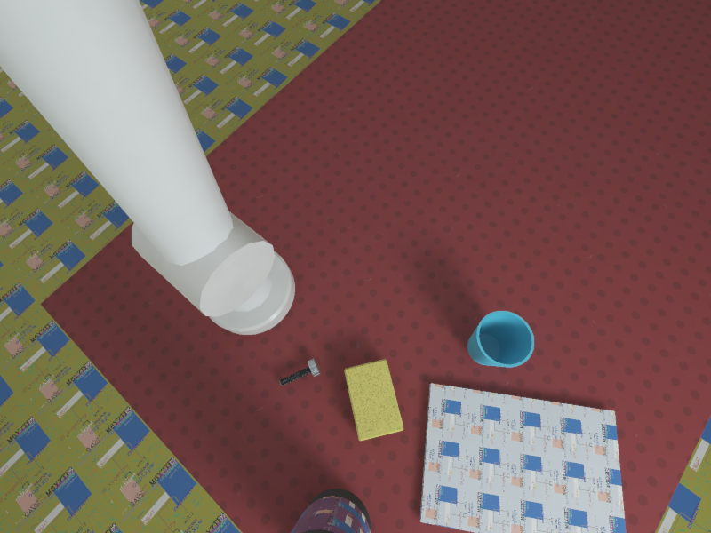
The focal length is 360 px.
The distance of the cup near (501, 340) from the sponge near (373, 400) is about 7.7 inches.
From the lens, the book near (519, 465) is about 17.5 inches away.
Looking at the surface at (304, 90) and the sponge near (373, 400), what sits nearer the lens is the sponge near (373, 400).
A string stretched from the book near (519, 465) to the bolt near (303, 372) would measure 11.7 inches.
